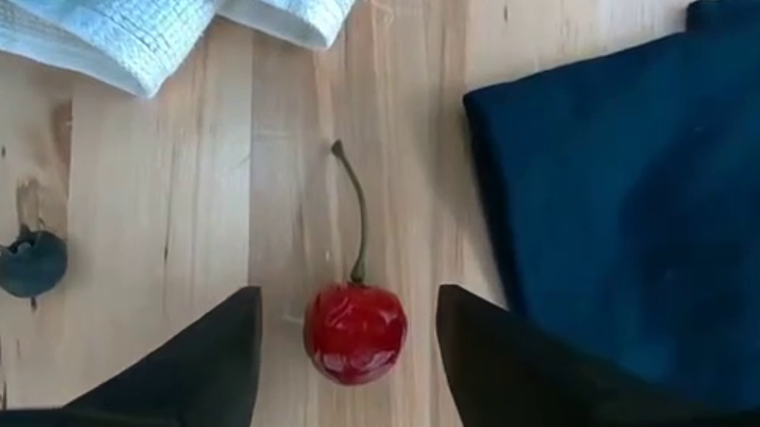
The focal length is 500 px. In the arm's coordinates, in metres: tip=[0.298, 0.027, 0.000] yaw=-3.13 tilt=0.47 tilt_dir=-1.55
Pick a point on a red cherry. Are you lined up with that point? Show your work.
Red cherry: pixel (357, 329)
Spot straight below the gripper: (357, 306)
Error right in the picture ≈ -0.001 m
Error up in the picture ≈ -0.005 m
Picture right, in the arm's axes = (cos(yaw), sin(yaw)) = (cos(-3.13), sin(-3.13)) = (-1.000, -0.012)
Picture up, in the arm's axes = (-sin(yaw), cos(yaw)) = (0.012, -1.000)
Move = error right × picture right + error up × picture up = -0.001 × (-1.000, -0.012) + (-0.005) × (0.012, -1.000) = (0.001, 0.005) m
New position = tip + move = (0.298, 0.027) + (0.001, 0.005) = (0.299, 0.032) m
Distance to move = √(0.001² + 0.005²) = 0.005 m
Lined up (within 0.02 m)? 0.005 < 0.02, so yes
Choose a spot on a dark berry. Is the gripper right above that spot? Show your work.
Dark berry: pixel (32, 265)
Spot straight below the gripper: (357, 306)
Error right in the picture ≈ -0.072 m
Error up in the picture ≈ 0.009 m
Picture right, in the arm's axes = (cos(yaw), sin(yaw)) = (cos(-3.13), sin(-3.13)) = (-1.000, -0.012)
Picture up, in the arm's axes = (-sin(yaw), cos(yaw)) = (0.012, -1.000)
Move = error right × picture right + error up × picture up = -0.072 × (-1.000, -0.012) + 0.009 × (0.012, -1.000) = (0.072, -0.008) m
New position = tip + move = (0.298, 0.027) + (0.072, -0.008) = (0.370, 0.019) m
Distance to move = √(0.072² + (-0.008)²) = 0.072 m
Lined up (within 0.02 m)? 0.072 ≥ 0.02, so no
